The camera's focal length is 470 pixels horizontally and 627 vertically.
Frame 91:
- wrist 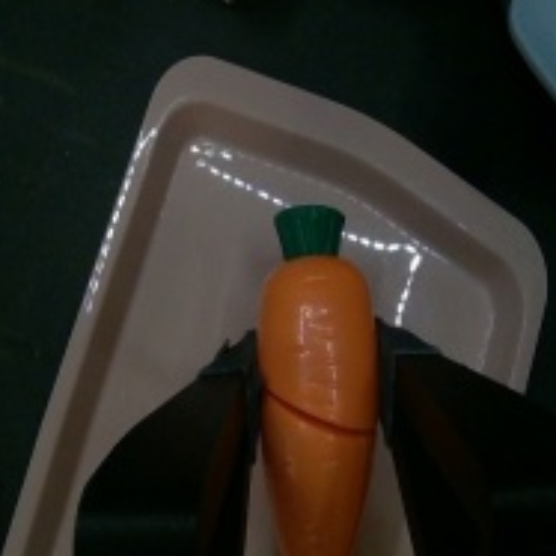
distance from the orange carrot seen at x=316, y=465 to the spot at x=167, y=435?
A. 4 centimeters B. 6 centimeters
A

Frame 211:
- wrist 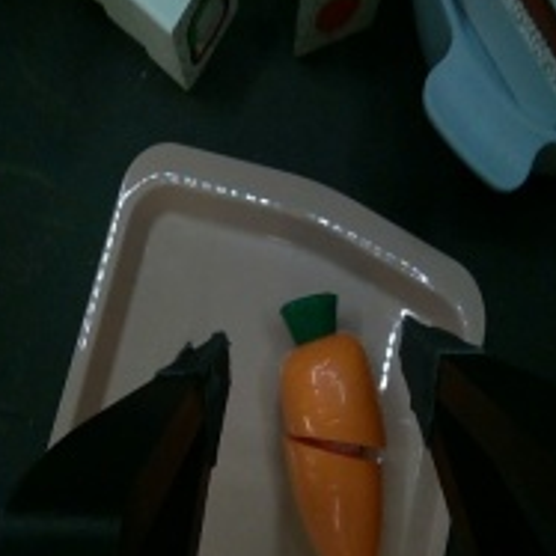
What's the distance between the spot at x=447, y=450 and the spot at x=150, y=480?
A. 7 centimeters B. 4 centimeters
A

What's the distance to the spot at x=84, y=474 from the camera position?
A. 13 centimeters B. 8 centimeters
B

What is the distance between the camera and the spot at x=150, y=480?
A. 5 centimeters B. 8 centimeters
B

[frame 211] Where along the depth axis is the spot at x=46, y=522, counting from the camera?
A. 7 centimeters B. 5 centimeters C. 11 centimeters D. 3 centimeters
A

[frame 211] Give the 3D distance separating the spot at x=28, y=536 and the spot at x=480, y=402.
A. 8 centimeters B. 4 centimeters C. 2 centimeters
A

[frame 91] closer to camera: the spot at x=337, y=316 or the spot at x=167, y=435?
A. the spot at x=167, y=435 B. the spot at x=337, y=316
A

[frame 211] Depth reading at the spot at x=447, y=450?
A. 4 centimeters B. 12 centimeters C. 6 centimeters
B

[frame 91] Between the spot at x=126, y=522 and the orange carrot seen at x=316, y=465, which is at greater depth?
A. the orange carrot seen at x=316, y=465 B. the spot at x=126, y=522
A

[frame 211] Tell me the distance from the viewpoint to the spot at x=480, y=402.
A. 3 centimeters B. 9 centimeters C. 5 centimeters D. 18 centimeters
B

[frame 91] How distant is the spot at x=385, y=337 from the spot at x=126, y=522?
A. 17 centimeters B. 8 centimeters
B

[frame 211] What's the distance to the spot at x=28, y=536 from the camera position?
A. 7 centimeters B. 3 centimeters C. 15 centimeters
A

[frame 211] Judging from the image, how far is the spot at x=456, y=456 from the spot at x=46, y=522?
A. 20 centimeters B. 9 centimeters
B

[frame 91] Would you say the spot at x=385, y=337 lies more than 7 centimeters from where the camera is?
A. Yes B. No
A

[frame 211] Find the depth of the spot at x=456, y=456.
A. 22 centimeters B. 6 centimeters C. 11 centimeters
C

